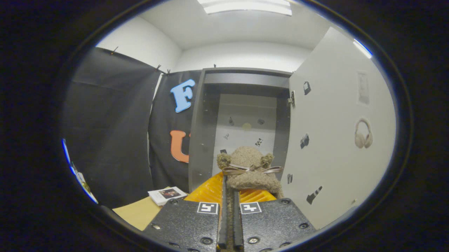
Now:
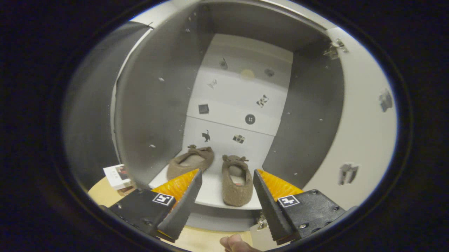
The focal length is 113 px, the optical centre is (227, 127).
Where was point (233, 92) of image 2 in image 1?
[239, 140]
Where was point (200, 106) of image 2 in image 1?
[221, 151]
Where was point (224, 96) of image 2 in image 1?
[234, 143]
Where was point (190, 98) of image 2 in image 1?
[214, 146]
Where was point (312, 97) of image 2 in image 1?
[283, 138]
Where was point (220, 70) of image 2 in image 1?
[230, 126]
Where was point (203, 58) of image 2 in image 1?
[217, 119]
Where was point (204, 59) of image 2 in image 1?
[218, 120]
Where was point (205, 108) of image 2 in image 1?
[224, 151]
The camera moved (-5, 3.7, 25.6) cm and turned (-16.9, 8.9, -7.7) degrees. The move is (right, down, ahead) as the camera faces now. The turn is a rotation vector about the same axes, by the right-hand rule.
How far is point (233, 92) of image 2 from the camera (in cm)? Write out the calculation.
Same point in image 1: (239, 140)
Lens distortion: too large to triangulate
Depth by eye ≈ 37.4 cm
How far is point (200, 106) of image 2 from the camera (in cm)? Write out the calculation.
Same point in image 1: (221, 151)
Lens distortion: too large to triangulate
Depth by eye ≈ 38.2 cm
